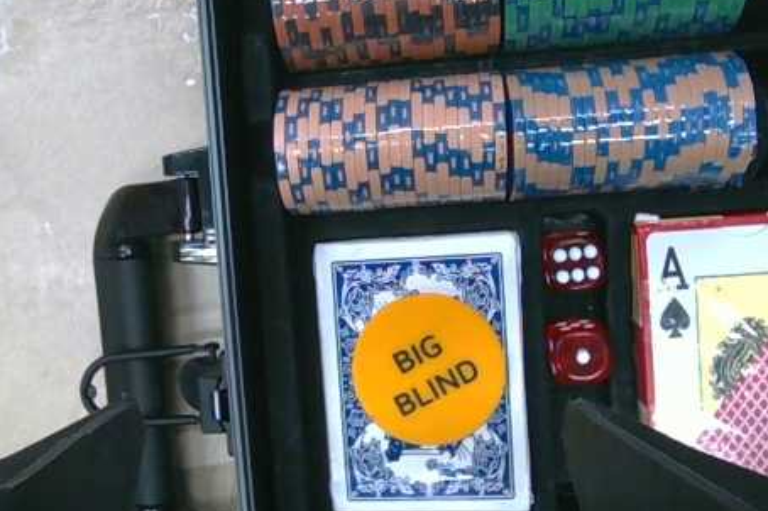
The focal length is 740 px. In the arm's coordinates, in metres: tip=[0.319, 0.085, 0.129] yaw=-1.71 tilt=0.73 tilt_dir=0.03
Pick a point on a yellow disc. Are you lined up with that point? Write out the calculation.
Yellow disc: at (428, 361)
Where the gripper would land if it went straight down: (395, 339)
Error right in the picture ~ 0.010 m
Error up in the picture ~ -0.007 m
Picture right, in the arm's axes = (cos(yaw), sin(yaw)) = (cos(-1.71), sin(-1.71)) = (-0.139, -0.990)
Picture up, in the arm's axes = (-sin(yaw), cos(yaw)) = (0.990, -0.139)
Move = error right * picture right + error up * picture up = 0.010 * (-0.139, -0.990) + (-0.007) * (0.990, -0.139) = (-0.008, -0.009) m
Target = tip + move = (0.319, 0.085) + (-0.008, -0.009) = (0.311, 0.076) m
Distance to move = sqrt((-0.008)**2 + (-0.009)**2) = 0.012 m
Lined up (within 0.02 m)? 0.012 < 0.02, so yes
